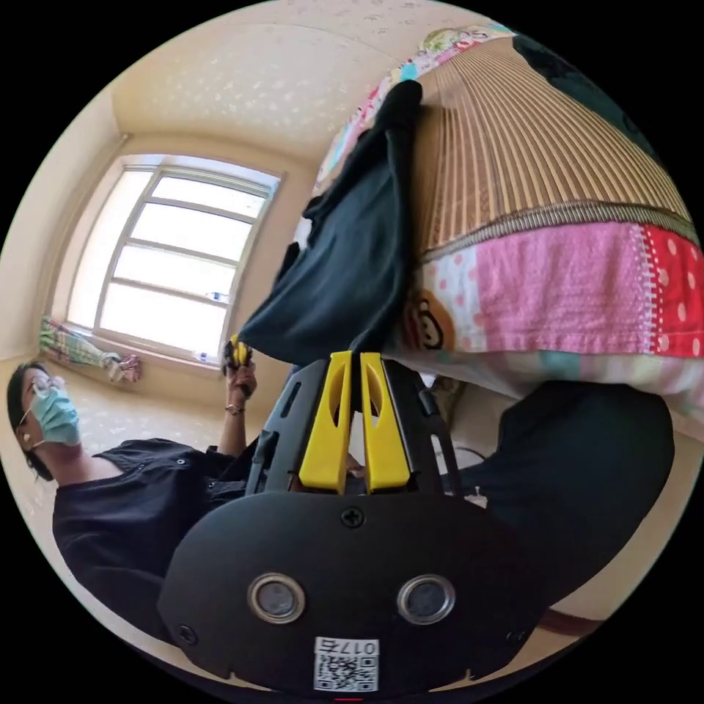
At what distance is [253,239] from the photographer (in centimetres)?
161.9

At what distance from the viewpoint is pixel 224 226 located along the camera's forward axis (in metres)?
1.624

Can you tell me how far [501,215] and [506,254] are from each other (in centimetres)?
3.5

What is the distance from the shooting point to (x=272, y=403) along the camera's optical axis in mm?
1933

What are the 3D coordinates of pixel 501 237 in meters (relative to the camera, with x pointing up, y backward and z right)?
(0.093, -0.113, 0.115)

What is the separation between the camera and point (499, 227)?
0.368 ft

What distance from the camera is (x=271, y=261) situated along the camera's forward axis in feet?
5.613

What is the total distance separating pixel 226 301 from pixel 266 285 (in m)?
0.416

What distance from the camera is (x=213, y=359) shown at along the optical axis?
1720 mm

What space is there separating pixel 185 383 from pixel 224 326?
2.252ft

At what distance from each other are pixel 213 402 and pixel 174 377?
468 mm

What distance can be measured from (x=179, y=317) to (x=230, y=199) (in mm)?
1378

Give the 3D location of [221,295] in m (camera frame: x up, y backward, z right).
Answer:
(0.606, -1.650, -1.225)

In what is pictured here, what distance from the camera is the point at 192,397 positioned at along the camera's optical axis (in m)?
1.623

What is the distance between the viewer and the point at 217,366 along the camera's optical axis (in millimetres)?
1706

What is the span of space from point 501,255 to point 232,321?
2.011 m

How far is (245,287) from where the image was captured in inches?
66.08

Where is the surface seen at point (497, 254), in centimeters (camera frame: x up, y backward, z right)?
(7.9, -11.8, 11.1)
